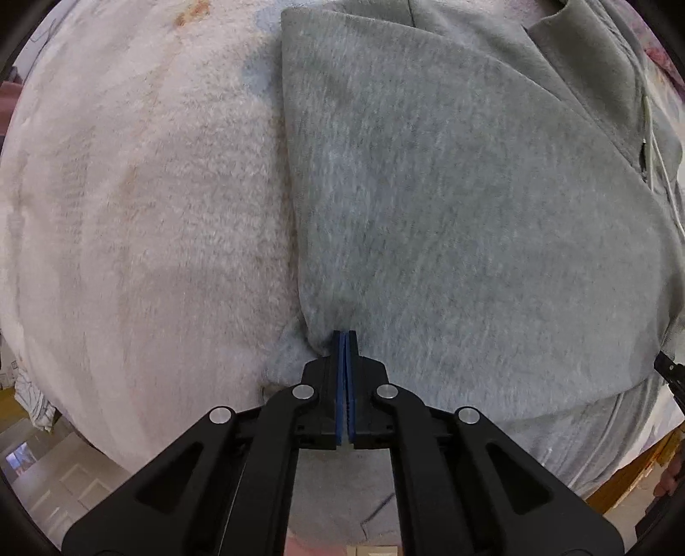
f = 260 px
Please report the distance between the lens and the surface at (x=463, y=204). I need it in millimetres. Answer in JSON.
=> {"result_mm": 135}
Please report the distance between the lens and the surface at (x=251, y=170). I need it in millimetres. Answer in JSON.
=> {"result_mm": 134}
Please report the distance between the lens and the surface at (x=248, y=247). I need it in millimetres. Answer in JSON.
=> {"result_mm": 140}
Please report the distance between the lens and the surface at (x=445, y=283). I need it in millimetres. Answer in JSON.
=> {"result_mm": 138}
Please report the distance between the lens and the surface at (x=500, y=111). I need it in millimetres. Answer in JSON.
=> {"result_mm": 125}
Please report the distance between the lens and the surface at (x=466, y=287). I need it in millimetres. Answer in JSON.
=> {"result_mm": 139}
